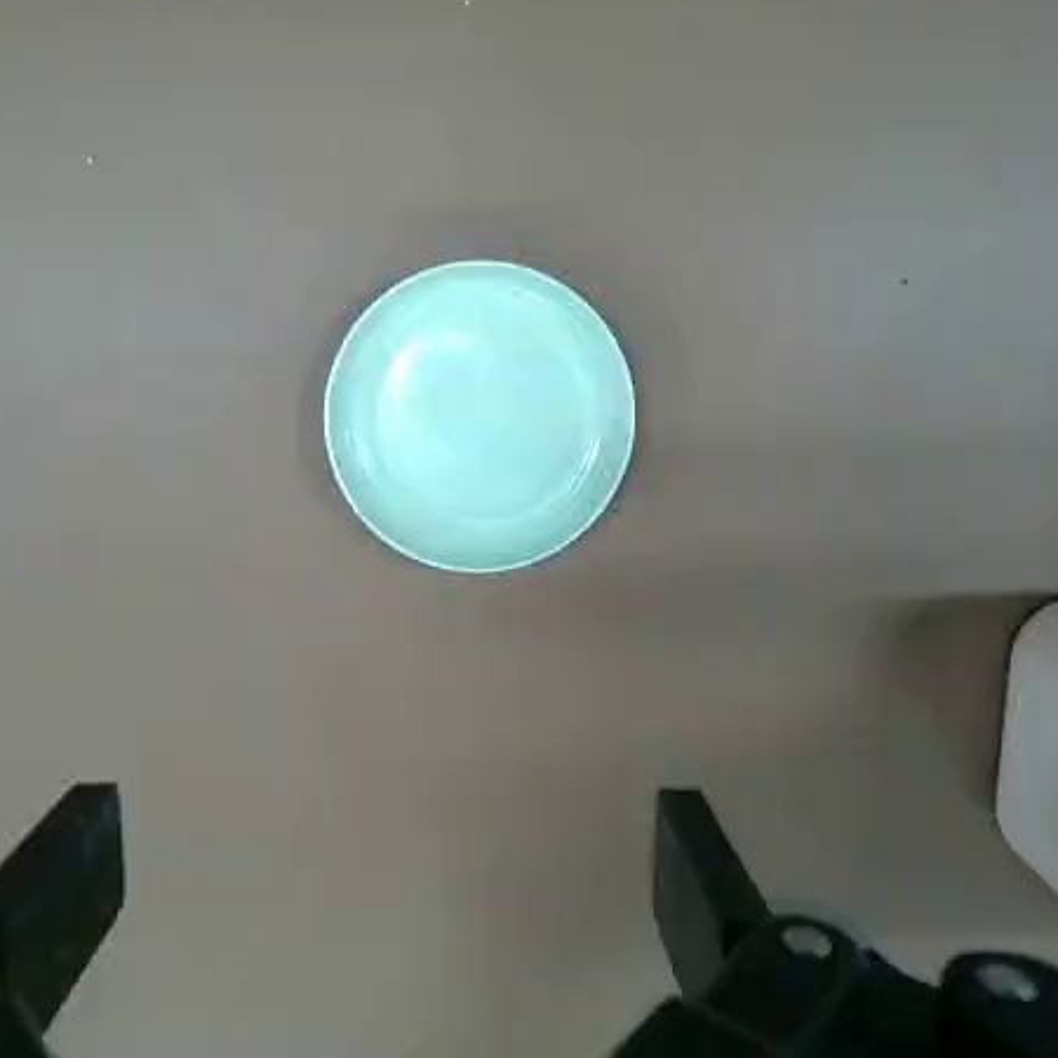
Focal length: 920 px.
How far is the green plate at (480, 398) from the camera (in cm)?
59.4
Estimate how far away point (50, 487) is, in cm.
61.2
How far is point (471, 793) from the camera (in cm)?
64.7
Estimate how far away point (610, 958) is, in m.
0.666
